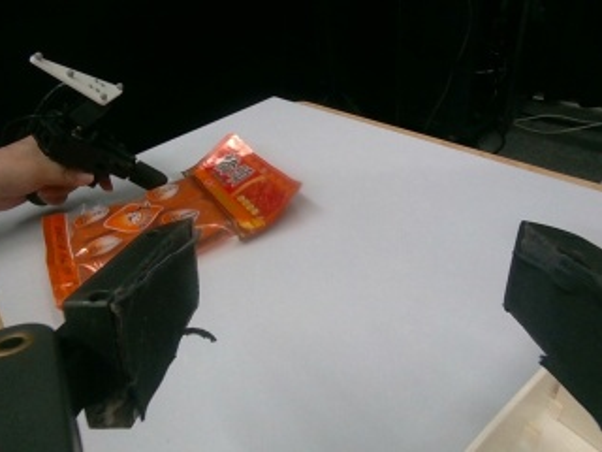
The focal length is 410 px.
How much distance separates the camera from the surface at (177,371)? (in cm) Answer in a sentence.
Seen from the camera, the surface at (177,371) lies at a depth of 30.1 cm.
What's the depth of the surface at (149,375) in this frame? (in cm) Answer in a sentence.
Relative to the camera, the surface at (149,375) sits at a depth of 7.4 cm.
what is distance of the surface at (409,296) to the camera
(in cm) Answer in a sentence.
The depth of the surface at (409,296) is 32.9 cm.
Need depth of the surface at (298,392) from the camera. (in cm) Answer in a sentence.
Seen from the camera, the surface at (298,392) lies at a depth of 27.4 cm.
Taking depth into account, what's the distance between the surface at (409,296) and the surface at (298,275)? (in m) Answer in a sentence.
The 3D distance between the surface at (409,296) and the surface at (298,275) comes to 0.098 m.
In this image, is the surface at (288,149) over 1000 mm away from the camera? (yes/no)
no
